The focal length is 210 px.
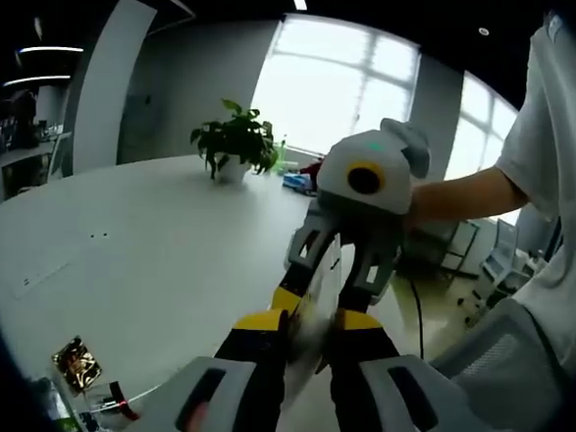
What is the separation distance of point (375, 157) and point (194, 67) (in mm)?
3028

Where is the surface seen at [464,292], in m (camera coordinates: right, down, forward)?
(2.248, 0.999, 1.813)

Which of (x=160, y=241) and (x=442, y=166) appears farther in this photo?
(x=442, y=166)

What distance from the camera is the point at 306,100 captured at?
2065 mm

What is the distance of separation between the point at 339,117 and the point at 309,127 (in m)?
0.35

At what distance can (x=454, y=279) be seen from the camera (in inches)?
82.81

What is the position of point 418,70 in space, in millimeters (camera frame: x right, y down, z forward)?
(1470, -1699, 1597)

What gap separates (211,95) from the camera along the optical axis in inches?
84.39

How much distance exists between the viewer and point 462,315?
4.555ft

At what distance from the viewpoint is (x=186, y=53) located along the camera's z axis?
77.97 inches

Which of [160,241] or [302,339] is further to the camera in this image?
[160,241]

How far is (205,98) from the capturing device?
216.2 centimetres

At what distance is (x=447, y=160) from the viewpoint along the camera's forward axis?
184.0 centimetres

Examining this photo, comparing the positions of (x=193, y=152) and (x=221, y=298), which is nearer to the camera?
(x=221, y=298)

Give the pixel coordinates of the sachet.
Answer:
(78, 361)

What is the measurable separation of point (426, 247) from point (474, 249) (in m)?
0.90

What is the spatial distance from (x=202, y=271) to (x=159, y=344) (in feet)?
0.52

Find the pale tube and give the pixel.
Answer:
(313,323)

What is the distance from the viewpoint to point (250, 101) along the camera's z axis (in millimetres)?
2119

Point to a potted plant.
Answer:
(234, 141)
